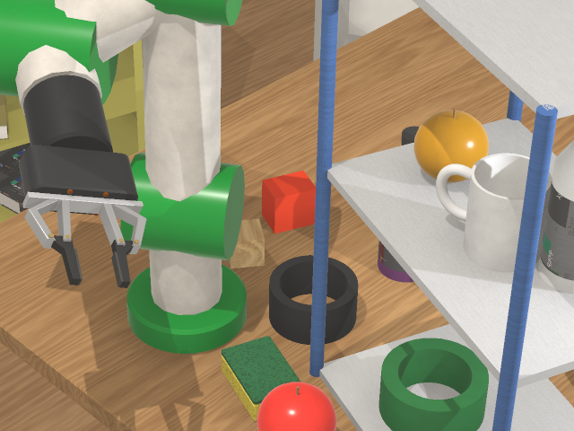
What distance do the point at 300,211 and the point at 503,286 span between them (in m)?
0.53

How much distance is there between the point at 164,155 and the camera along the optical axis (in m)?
1.51

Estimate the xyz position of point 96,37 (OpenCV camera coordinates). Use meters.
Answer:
(-0.182, -0.170, 1.422)

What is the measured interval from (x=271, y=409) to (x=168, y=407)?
14.3 centimetres

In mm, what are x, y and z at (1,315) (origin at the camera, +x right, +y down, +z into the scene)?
(-321, 112, 1675)

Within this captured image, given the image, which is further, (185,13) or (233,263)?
(233,263)

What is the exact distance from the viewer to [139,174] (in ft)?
5.09

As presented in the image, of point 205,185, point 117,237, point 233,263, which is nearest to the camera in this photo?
point 117,237

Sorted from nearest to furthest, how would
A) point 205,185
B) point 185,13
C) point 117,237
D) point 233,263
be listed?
point 117,237, point 185,13, point 205,185, point 233,263

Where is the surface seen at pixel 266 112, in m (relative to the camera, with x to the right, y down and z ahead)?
(-0.027, -0.139, 2.017)

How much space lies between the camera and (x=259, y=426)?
4.863 ft

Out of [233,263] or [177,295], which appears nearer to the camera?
[177,295]

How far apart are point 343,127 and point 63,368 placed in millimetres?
573

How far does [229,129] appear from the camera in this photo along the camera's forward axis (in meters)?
1.98

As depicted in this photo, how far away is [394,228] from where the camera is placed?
4.486ft

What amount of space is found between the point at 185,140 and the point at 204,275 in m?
0.17

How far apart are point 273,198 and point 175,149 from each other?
0.29 m

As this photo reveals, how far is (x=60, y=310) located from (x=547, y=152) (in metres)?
0.78

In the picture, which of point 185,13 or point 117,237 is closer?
point 117,237

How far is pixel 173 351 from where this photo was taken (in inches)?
63.88

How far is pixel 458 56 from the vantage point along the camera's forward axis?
7.033ft

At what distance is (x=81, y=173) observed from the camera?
1.34 meters

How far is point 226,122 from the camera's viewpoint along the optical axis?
6.548ft
